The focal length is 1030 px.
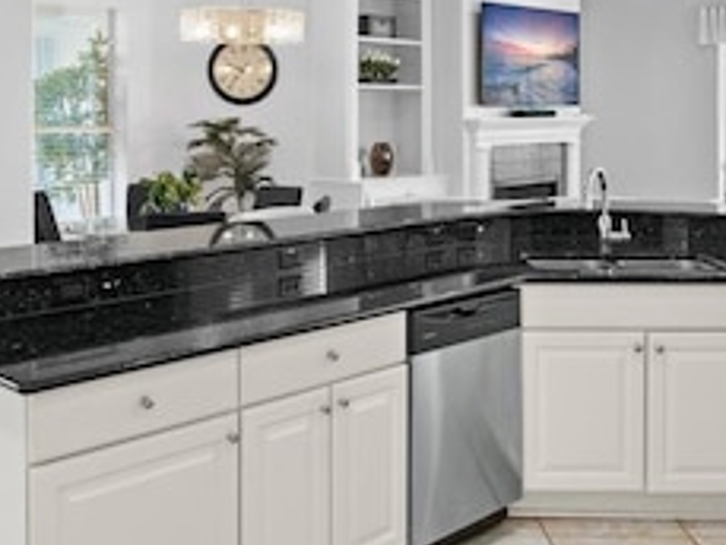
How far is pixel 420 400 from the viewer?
10.5 feet

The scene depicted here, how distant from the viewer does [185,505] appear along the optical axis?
2.55 meters

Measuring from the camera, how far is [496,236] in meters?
4.04

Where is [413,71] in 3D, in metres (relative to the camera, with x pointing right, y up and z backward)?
(0.41, 1.65, -8.25)

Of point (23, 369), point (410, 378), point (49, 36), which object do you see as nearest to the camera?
point (23, 369)

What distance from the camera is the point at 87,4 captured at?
6.99 m

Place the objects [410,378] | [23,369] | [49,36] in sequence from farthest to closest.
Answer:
1. [49,36]
2. [410,378]
3. [23,369]

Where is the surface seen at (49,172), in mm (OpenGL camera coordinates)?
(-2200, 707, -7065)

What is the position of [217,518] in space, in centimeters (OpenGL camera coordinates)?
(-36, -60, -263)

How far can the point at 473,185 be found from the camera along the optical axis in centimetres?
815

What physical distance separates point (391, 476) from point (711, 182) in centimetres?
766

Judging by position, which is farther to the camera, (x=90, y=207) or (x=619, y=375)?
(x=90, y=207)

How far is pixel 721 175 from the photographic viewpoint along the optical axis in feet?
32.3

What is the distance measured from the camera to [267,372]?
2.71m

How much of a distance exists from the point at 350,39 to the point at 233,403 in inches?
208

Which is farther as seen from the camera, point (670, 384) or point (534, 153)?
point (534, 153)

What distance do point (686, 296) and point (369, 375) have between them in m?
1.24

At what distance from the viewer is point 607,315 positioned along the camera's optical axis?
141 inches

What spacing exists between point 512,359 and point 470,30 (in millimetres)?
4953

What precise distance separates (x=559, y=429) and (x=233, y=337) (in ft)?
4.84

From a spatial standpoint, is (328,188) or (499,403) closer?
(499,403)

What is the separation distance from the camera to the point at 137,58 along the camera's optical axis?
736cm

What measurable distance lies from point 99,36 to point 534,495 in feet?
16.3
